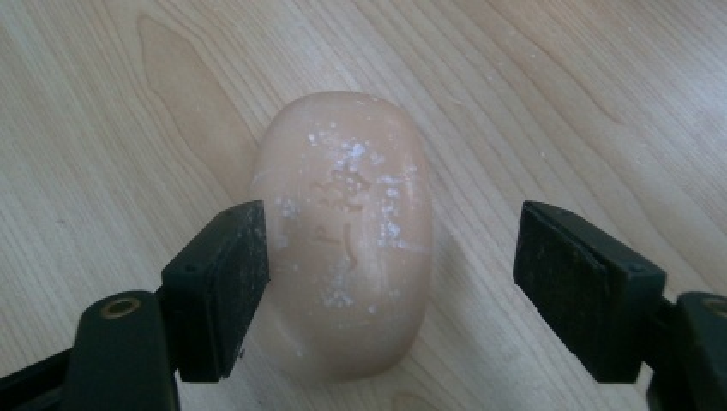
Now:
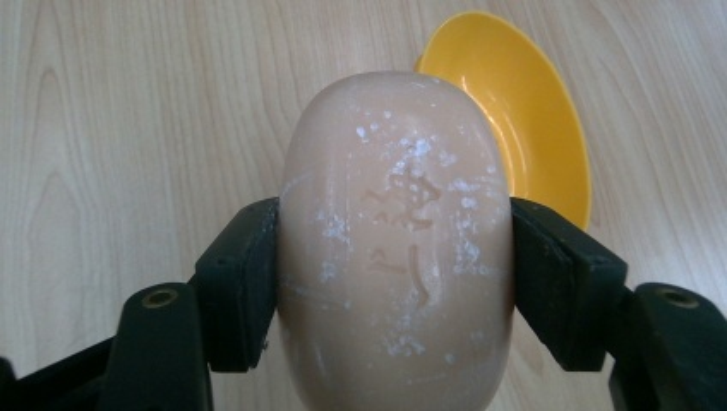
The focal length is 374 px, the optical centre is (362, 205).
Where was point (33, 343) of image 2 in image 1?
[222, 189]
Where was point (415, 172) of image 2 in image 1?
moved
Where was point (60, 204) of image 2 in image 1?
[168, 46]
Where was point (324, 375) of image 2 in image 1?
moved
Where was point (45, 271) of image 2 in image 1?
[191, 116]
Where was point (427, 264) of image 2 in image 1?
moved
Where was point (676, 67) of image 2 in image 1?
out of view
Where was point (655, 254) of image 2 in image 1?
out of view
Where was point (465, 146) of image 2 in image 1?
moved
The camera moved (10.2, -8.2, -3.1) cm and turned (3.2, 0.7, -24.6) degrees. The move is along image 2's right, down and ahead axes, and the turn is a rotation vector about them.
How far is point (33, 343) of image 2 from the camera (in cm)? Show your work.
In image 1: (222, 189)
Lens distortion: small
Corrected for the turn = (222, 189) rotated by (-3.2, -0.7, 24.6) degrees = (233, 152)
Shift in x = 233 - 33 = 200 px
Pixels from centre = 233 - 362 = -129 px
Depth = (focal length * move right - pixels from centre * move ahead) / shift = (374 * 10.2 - (-129) * (-3.1)) / 200 = (3814.8 - 399.9) / 200 = 3414.9 / 200 = 17.1 cm
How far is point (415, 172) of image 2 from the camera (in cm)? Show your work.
In image 1: it moved, so can't triangulate
Estimated depth: about 7.7 cm
